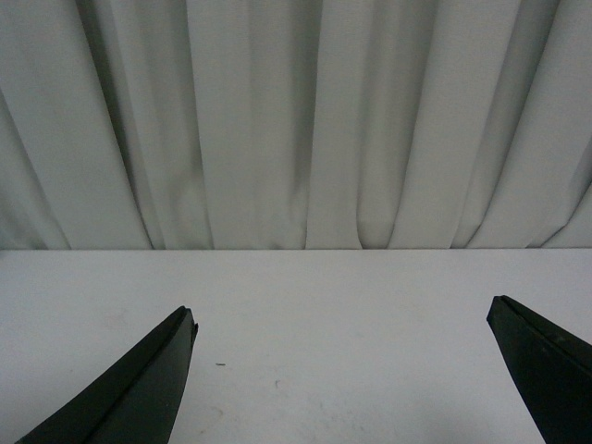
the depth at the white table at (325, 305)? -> It's 465 millimeters away.
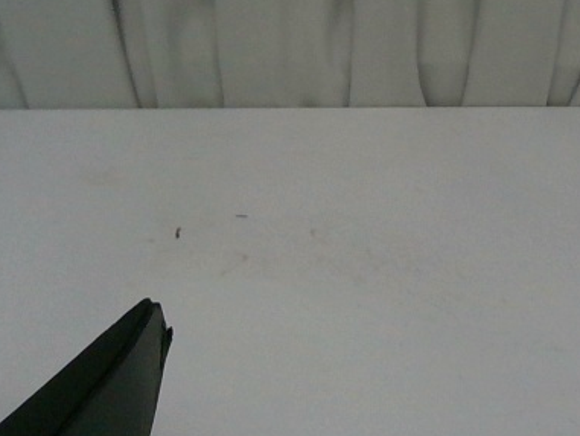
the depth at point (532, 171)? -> It's 582 millimeters away.
